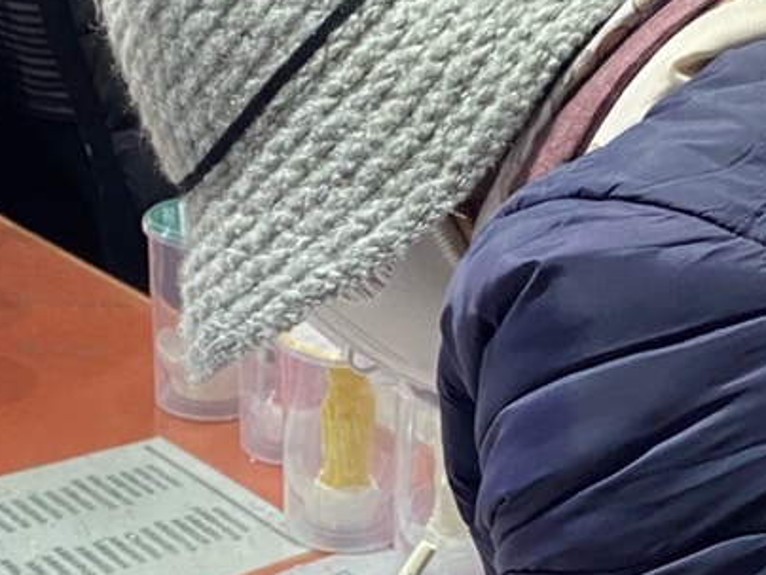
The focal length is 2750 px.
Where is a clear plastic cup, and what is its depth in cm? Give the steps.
Location: (336, 448)
Endpoints: (313, 329), (351, 549)
Span in the image = √((351 − 313)² + (549 − 329)²) = 223 px
True span ≈ 13.0 cm
Depth = focal length × true span / span in the image = 2750 × 13.0 / 223 = 160.3 cm
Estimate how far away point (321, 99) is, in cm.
116.0
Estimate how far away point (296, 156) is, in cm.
116.9
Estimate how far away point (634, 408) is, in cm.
99.7
